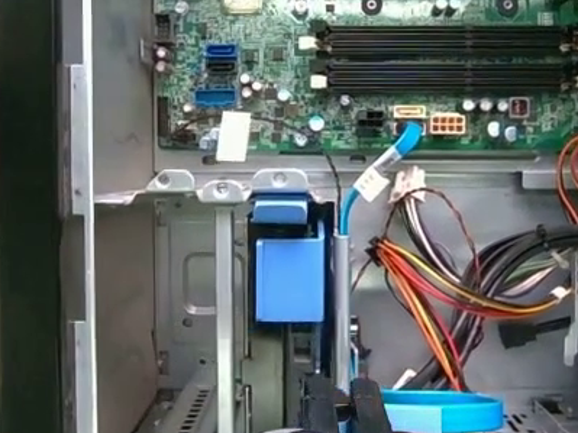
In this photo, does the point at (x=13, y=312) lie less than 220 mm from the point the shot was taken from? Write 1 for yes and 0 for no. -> 1
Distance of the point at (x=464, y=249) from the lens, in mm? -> around 329 mm
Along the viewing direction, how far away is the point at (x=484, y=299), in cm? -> around 25.8 cm
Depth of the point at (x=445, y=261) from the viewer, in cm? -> around 30.0 cm
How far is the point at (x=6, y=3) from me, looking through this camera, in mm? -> around 162 mm
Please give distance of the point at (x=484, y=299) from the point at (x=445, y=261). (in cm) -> around 4.4 cm
